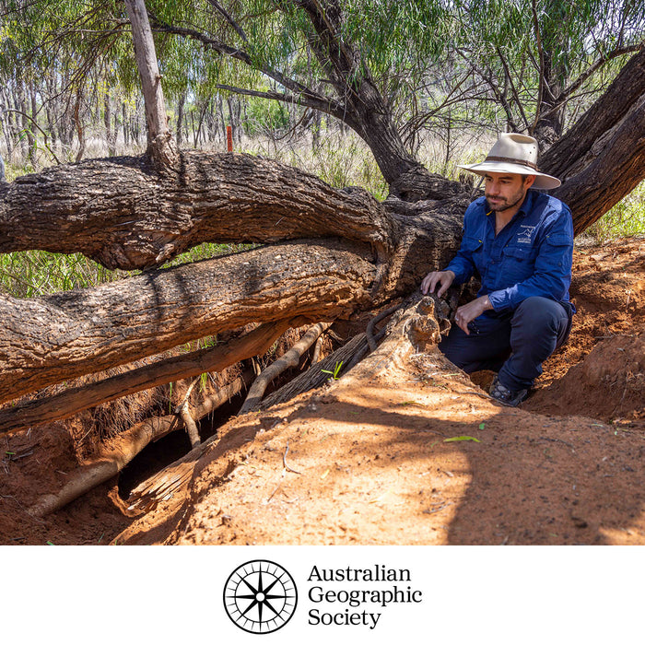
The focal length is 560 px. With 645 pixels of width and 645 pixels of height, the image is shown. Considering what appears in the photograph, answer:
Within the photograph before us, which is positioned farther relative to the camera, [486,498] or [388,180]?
[388,180]

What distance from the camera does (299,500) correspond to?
1.86 m

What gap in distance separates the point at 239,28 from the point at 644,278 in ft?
14.3

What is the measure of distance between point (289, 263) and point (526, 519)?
7.16 feet

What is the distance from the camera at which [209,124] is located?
17.0 meters

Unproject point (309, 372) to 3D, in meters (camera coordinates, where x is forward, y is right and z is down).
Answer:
(4.19, -0.10, 0.38)

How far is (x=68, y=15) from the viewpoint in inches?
214

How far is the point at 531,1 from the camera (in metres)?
4.61

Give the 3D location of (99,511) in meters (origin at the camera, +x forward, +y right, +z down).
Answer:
(4.70, -1.87, 1.59)

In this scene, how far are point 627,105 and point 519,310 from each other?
195 centimetres

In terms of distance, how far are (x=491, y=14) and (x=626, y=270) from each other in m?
2.37

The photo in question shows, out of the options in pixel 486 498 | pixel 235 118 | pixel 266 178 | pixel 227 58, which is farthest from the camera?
pixel 235 118

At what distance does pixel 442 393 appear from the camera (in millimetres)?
2746

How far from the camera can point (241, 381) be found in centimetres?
539

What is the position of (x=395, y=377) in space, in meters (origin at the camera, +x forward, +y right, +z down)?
(2.92, 0.38, 0.29)

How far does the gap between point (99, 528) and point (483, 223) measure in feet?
12.4

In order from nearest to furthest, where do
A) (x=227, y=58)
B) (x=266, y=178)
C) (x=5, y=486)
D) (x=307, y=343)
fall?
(x=266, y=178) → (x=5, y=486) → (x=307, y=343) → (x=227, y=58)

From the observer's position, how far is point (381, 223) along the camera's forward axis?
3812mm

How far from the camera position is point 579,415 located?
124 inches

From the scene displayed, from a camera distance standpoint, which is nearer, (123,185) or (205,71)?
(123,185)

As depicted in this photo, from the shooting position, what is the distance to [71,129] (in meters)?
10.1

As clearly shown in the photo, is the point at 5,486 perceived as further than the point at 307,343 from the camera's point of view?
No

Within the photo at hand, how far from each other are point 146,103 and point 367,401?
194cm
